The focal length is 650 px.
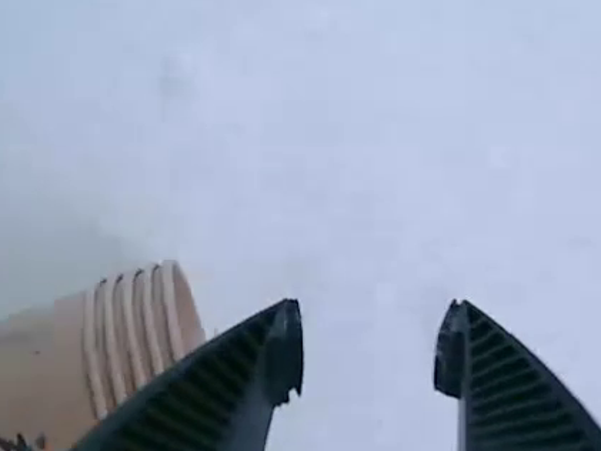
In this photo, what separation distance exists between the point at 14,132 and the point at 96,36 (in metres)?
0.049

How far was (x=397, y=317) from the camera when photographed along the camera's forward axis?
264 millimetres

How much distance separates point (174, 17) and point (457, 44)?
0.394 ft

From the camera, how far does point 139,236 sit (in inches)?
9.89

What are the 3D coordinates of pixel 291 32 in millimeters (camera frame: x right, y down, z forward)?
(-4, -80, 267)

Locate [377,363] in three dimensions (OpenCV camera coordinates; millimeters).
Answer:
(31, 55, 261)

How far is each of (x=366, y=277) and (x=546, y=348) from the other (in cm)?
8.3

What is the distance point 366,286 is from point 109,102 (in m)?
0.125

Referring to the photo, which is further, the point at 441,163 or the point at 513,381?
the point at 441,163

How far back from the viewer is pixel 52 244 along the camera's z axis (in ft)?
0.809

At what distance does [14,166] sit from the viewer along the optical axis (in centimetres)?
24.7

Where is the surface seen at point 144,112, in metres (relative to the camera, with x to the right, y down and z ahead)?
(-0.061, -0.045, 0.256)

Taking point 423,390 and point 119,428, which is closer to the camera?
point 119,428

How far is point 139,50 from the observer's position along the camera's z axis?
259 mm

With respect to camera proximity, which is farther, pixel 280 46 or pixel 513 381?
pixel 280 46

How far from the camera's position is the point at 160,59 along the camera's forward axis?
0.259 metres

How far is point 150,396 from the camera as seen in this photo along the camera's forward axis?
0.102 m

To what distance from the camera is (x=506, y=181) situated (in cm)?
27.5

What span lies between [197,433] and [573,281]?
22.3cm

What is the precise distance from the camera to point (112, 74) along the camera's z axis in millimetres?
256

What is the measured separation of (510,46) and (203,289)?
0.168 metres
